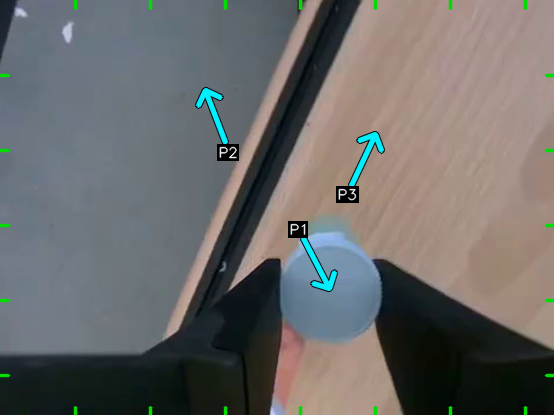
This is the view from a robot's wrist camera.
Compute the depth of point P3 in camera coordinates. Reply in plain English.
The depth at point P3 is 6.3 inches.
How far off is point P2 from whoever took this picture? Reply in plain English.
Point P2 is at a depth of 34.4 inches.
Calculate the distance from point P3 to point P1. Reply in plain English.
The distance from point P3 to point P1 is 3.6 inches.
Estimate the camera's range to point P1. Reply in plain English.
Relative to the camera, point P1 sits at a depth of 3.6 inches.
